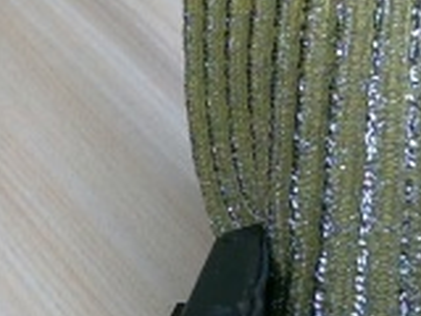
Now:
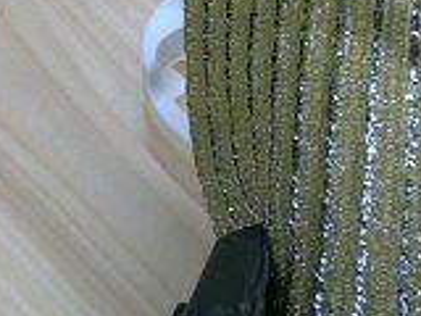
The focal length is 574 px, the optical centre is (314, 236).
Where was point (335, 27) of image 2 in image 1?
moved
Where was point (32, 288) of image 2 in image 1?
[131, 88]
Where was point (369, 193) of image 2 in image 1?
moved
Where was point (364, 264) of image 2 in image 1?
moved
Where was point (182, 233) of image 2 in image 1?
hidden
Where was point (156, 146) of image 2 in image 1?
out of view
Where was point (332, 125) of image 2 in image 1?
moved
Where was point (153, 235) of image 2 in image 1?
hidden
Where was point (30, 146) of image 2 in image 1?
out of view
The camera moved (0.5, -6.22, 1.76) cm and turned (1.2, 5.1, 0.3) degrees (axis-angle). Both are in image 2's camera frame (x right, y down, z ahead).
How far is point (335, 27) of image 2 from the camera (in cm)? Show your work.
Same point in image 1: it moved, so can't triangulate
Depth ≈ 8.0 cm
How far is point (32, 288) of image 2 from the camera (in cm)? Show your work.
Same point in image 1: (131, 88)
Lens distortion: small
Without the rotation = (131, 88) rotated by (-1.2, -5.1, -0.3) degrees = (73, 97)
Parallax in y = 97 - 288 = -191 px
Pixels from centre = 97 - 236 = -139 px
Depth = (focal length · move down - pixels from centre · move ahead) / parallax = (574 · (-6.22) - (-139) · 1.76) / (-191) = (-3570.28 - (-244.64)) / (-191) = -3325.64 / (-191) = 17.4 cm
